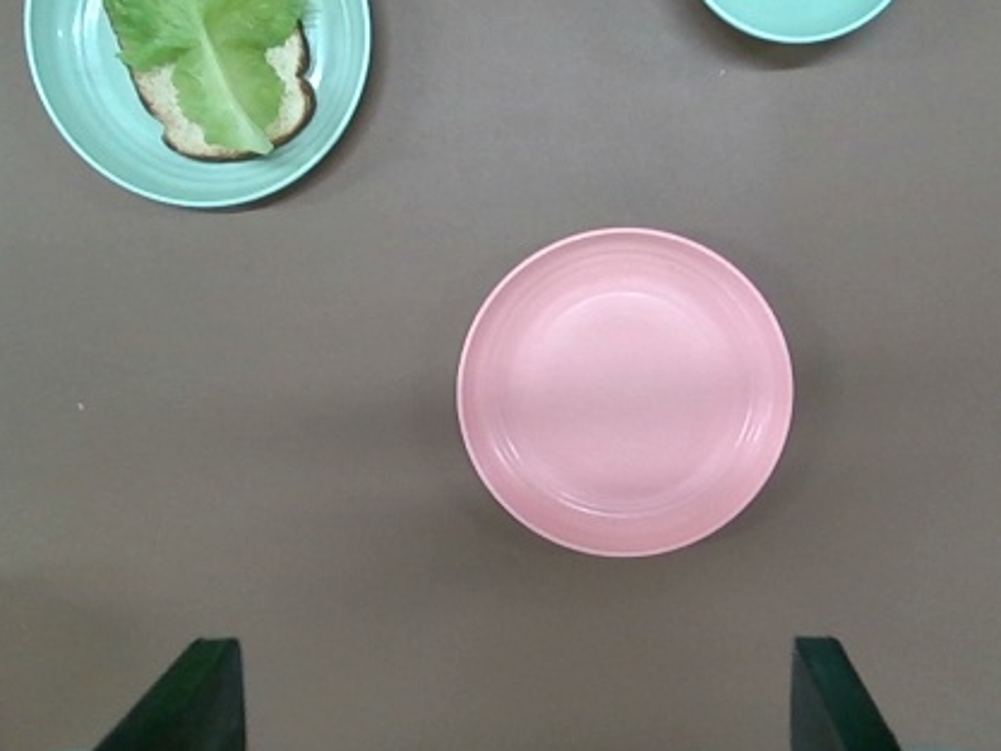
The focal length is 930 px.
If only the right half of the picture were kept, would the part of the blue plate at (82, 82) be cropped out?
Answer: Yes
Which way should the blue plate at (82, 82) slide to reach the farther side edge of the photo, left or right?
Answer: Right
